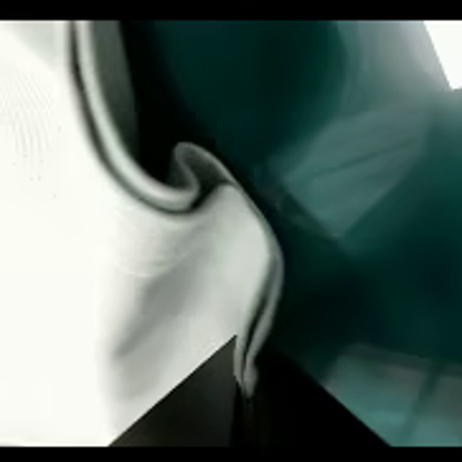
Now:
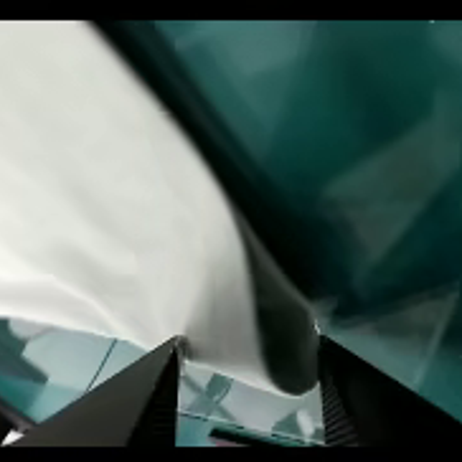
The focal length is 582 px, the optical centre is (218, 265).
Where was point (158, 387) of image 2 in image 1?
on the gripper
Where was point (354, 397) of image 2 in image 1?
on the gripper
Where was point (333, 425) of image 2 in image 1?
on the gripper
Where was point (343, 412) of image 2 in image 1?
on the gripper
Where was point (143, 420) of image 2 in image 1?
on the gripper
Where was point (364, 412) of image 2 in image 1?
on the gripper
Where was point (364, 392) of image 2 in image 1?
on the gripper
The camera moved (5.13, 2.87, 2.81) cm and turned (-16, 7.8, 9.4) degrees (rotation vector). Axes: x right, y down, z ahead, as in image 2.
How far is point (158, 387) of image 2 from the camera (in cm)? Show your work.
In image 1: it moves with the camera, so can't triangulate
Estimated depth ≈ 13.5 cm
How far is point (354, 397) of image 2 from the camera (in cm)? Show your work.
In image 1: it moves with the camera, so can't triangulate
Estimated depth ≈ 12.7 cm
